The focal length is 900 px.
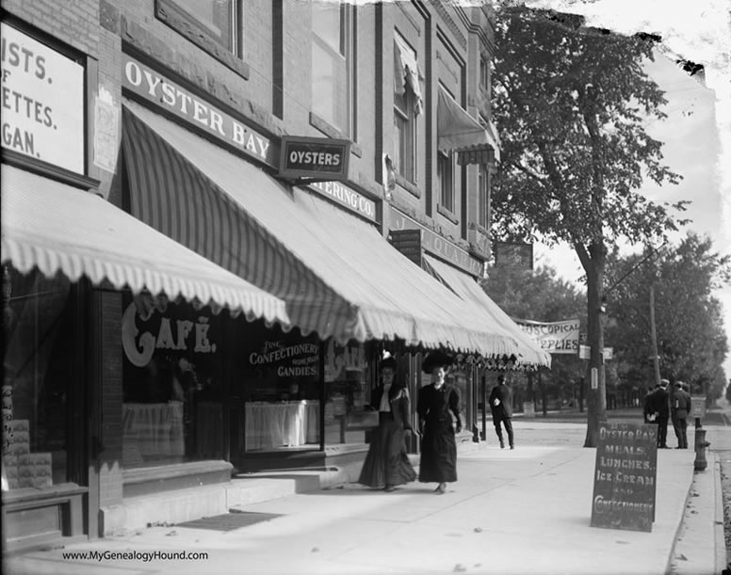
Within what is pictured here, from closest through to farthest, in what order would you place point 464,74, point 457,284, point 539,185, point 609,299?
point 457,284
point 464,74
point 539,185
point 609,299

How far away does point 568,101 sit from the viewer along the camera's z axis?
87.2 ft

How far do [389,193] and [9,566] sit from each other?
36.3 feet

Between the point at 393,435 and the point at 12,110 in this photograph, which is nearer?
the point at 12,110

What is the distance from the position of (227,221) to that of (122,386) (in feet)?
6.39

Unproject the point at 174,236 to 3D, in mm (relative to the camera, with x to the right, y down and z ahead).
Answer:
(-1852, -494, 8773)

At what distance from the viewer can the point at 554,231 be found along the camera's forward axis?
26969mm

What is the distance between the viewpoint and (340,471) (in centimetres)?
1309

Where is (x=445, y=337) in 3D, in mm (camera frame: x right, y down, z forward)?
(965, 605, 10953)

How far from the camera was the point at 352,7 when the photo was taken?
15172 millimetres

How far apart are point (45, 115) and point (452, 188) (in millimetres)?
14961

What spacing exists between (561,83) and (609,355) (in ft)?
26.3

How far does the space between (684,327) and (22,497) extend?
52945 millimetres

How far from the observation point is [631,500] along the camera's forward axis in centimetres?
921

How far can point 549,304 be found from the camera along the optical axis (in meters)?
59.4

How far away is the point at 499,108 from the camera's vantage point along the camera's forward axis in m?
28.4

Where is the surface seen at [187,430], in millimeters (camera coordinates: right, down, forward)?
(-2008, 1619, 10219)

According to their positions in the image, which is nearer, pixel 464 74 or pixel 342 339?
pixel 342 339

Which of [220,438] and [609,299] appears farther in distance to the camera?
[609,299]

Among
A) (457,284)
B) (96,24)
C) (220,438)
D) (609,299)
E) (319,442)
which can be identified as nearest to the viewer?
(96,24)

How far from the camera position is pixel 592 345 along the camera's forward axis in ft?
84.4

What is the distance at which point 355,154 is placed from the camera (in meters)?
14.8

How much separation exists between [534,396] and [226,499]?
60.2 m
